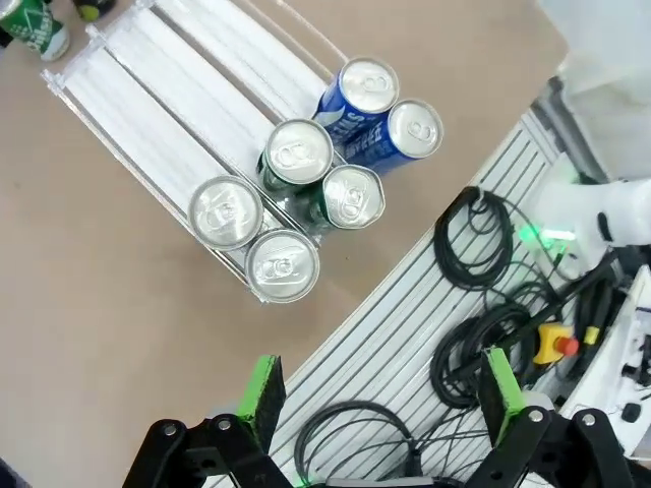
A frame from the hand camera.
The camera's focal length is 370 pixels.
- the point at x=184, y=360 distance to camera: 39.4 cm
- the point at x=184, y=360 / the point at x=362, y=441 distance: 37.7 cm
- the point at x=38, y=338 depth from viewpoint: 35.0 cm
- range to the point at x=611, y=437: 6.7 cm
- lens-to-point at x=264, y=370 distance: 12.8 cm
